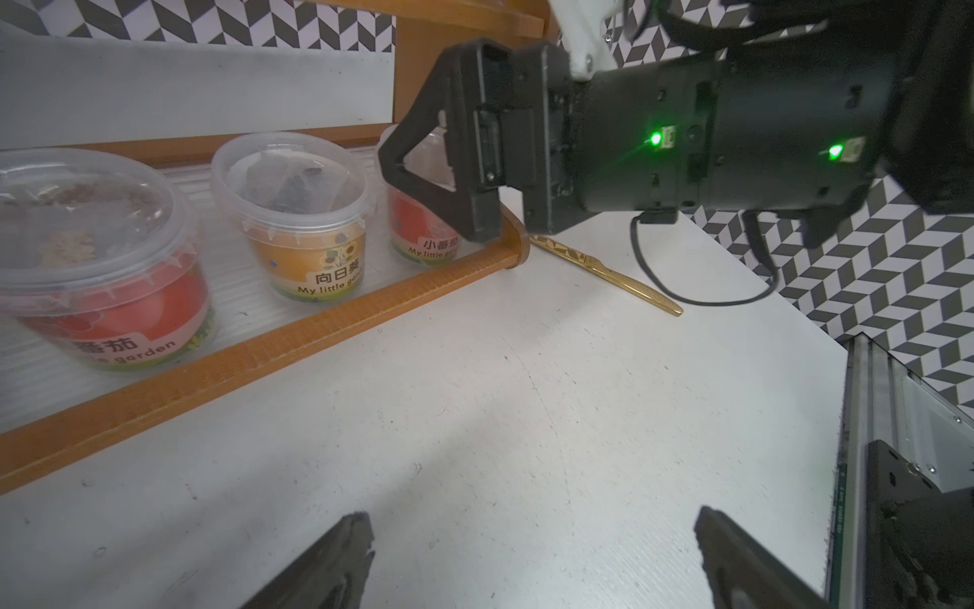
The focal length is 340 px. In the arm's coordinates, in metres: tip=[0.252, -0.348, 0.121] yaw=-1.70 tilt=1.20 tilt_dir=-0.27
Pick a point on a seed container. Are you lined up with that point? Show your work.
Seed container: pixel (423, 230)
Going straight down, the gripper lands at: (450, 573)
Gap right in the image ~ -0.050 m
Gap up in the image ~ 0.186 m
Image right, in the arm's axes = (cos(yaw), sin(yaw)) = (cos(-1.70), sin(-1.70)) = (-0.129, -0.992)
Image up, in the arm's axes = (-sin(yaw), cos(yaw)) = (0.992, -0.129)
Move = gap right * image right + gap up * image up = -0.050 * (-0.129, -0.992) + 0.186 * (0.992, -0.129) = (0.191, 0.026) m
Target = tip + move = (0.252, -0.348) + (0.191, 0.026) = (0.443, -0.322) m
Length of the move = sqrt(0.191**2 + 0.026**2) = 0.193 m
Lined up (within 0.02 m)? 0.193 >= 0.02, so no
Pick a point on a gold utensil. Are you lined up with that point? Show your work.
Gold utensil: pixel (607, 273)
Going straight down, the gripper lands at: (450, 573)
Gap right in the image ~ 0.132 m
Gap up in the image ~ 0.247 m
Image right, in the arm's axes = (cos(yaw), sin(yaw)) = (cos(-1.70), sin(-1.70)) = (-0.129, -0.992)
Image up, in the arm's axes = (-sin(yaw), cos(yaw)) = (0.992, -0.129)
Move = gap right * image right + gap up * image up = 0.132 * (-0.129, -0.992) + 0.247 * (0.992, -0.129) = (0.228, -0.163) m
Target = tip + move = (0.252, -0.348) + (0.228, -0.163) = (0.480, -0.511) m
Length of the move = sqrt(0.228**2 + (-0.163)**2) = 0.280 m
Lined up (within 0.02 m)? 0.280 >= 0.02, so no
